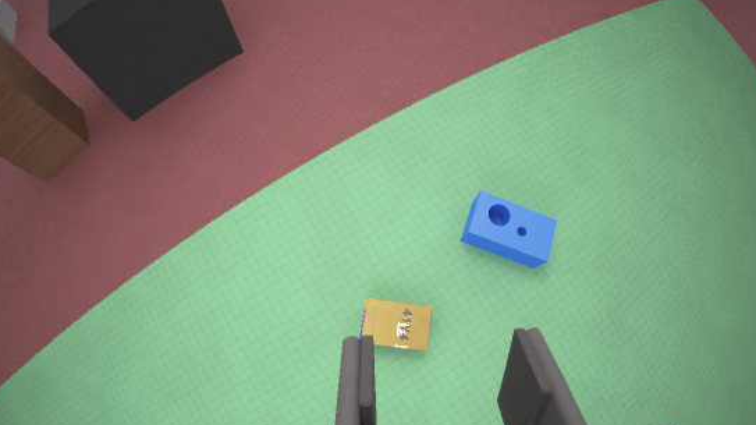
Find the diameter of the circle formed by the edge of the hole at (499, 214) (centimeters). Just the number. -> 2
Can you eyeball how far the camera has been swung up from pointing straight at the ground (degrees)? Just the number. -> 18
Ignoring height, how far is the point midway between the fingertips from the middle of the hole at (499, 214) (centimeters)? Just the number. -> 15
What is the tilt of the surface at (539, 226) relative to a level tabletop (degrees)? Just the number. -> 0
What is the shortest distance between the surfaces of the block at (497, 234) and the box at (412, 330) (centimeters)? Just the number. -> 7
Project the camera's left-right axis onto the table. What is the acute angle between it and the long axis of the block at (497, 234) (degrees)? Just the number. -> 20
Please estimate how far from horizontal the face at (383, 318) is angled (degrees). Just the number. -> 0
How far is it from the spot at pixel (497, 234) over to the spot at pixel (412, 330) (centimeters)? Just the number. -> 11
